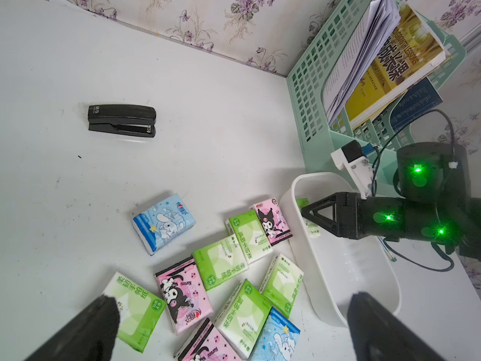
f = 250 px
The gripper's maximum opening is 8.4 cm. Is the box at [281, 282] narrow enough to go between the fingers? Return a boolean. True
With fingers that open to 10 cm, is the light green pack at [240, 319] too wide for the gripper to close around it? Return a boolean. False
Which horizontal direction must the blue pack at [167, 218] itself travel to be centred in the picture? Right.
Which way along the image's horizontal axis does the light green pack at [240, 319] need to go to meet the black stapler? Reply with left or right. Left.
For the blue pack at [167, 218] to end up at the box at [281, 282], does it shift right or left? Right.
Is the width of the blue pack at [167, 218] small enough for fingers that open to 4 cm? Return a boolean. False
On the screen, to get to the blue pack at [167, 218], which vertical direction does the box at [281, 282] need to take? Up.
Given a maximum jaw aperture of 2.7 cm, is the black stapler narrow enough to be grasped between the jaws? Return a boolean. False
